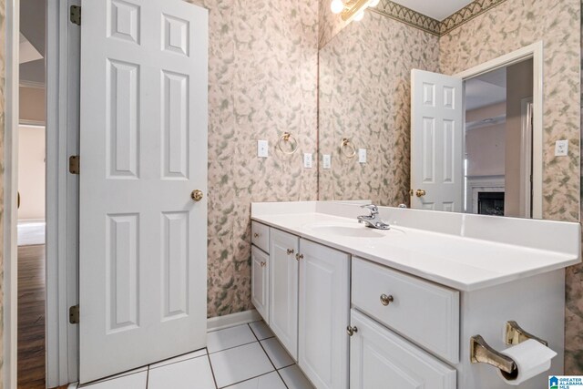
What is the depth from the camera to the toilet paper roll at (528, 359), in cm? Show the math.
Edges: (502, 378), (555, 351)
True size parallel to the image plane ≈ 12.8 cm
Size in the image = √((555 − 502)² + (378 − 351)²) = 59 px
Focal length ≈ 260 px
Distance from the camera = focal length × true size ÷ size in the image = 260 × 12.8 ÷ 59 = 56.4 cm
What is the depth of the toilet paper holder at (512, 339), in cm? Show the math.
Edges: (469, 345), (548, 345)
True size parallel to the image plane ≈ 17.3 cm
Size in the image = 548 − 469 = 79 px
Distance from the camera = focal length × true size ÷ size in the image = 260 × 17.3 ÷ 79 = 56.9 cm
